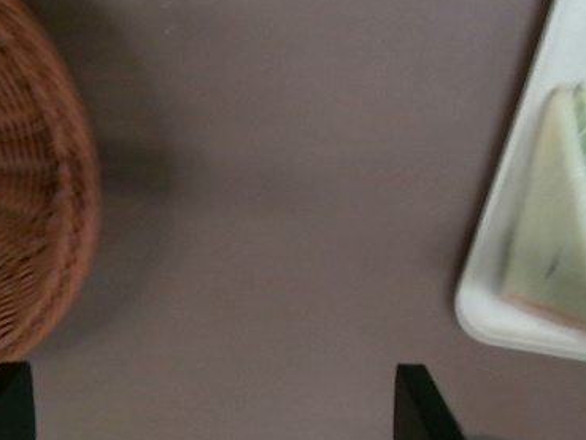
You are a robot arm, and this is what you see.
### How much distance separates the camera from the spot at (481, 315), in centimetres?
The spot at (481, 315) sits about 42.5 cm away.

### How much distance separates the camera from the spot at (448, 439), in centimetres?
The spot at (448, 439) sits about 11.9 cm away.

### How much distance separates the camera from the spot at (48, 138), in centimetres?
The spot at (48, 138) sits about 35.6 cm away.

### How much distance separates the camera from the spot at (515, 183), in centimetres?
The spot at (515, 183) sits about 38.6 cm away.

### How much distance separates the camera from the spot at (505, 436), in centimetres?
The spot at (505, 436) sits about 47.4 cm away.

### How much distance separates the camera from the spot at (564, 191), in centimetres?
The spot at (564, 191) sits about 33.9 cm away.

